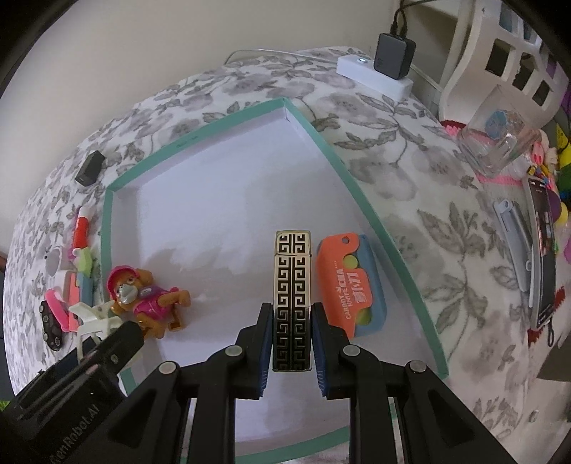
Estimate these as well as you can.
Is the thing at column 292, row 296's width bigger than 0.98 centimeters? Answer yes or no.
Yes
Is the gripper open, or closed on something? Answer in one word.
Closed
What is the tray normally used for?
It is normally used for holding or carrying things.
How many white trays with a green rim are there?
There is one white tray with a green rim.
